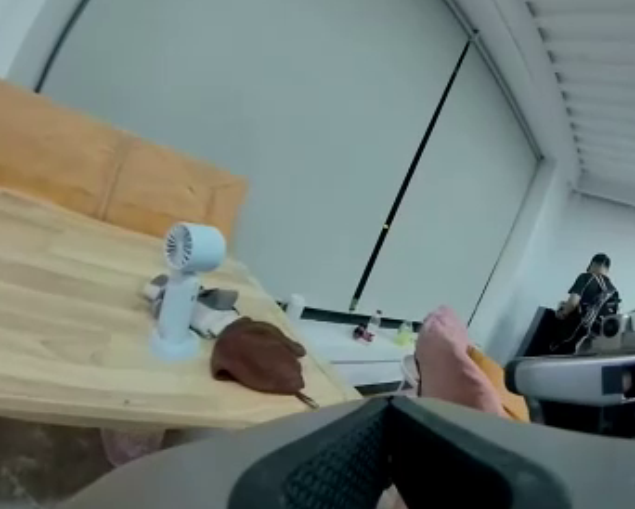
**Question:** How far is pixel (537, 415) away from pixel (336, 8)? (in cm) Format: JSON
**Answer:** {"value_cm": 160.5}

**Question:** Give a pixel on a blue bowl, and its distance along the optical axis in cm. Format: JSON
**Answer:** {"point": null, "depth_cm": null}

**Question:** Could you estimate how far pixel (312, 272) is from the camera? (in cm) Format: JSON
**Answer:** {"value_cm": 148.8}

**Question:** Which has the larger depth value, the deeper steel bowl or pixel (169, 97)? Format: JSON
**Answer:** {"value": null}

